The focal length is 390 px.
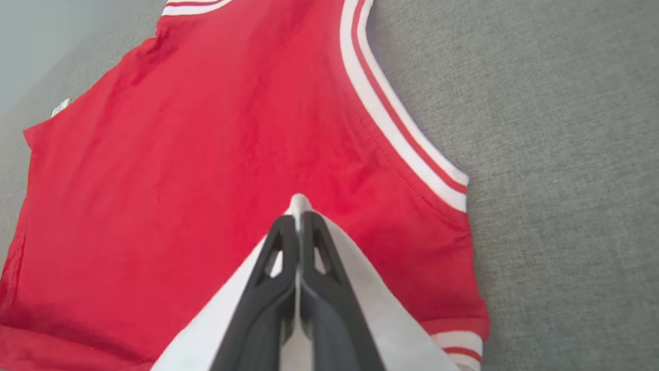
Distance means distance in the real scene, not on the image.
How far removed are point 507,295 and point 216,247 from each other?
6.08 inches

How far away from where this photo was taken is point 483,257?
0.164 m

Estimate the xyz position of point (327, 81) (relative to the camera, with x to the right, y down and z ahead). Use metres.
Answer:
(-0.001, -0.057, 0.212)

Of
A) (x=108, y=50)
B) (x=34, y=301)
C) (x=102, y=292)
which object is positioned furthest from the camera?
(x=108, y=50)

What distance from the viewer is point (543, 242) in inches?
6.14

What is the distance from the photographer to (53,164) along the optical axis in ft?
1.179

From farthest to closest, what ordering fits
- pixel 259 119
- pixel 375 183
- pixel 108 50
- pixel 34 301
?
pixel 108 50 → pixel 34 301 → pixel 259 119 → pixel 375 183

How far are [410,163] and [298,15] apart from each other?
0.121 metres

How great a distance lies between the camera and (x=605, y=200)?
14.9cm

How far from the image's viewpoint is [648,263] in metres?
0.140

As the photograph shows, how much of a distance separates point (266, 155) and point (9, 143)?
500 mm

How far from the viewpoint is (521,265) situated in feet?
0.518

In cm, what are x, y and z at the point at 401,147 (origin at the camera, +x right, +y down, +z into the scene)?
(3.3, -1.8, 18.1)

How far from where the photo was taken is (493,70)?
0.584 feet

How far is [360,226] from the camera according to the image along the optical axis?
0.184m

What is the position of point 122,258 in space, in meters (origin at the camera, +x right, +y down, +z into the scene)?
(-0.152, 0.054, 0.270)

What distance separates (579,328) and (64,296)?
349 mm

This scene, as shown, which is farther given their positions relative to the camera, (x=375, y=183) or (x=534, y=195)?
(x=375, y=183)

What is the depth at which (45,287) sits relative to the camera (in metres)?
0.318

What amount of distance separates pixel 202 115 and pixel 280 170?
84 mm

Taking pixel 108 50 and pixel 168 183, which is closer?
pixel 168 183

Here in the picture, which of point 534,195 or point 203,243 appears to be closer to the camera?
point 534,195

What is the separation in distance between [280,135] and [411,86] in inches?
2.99
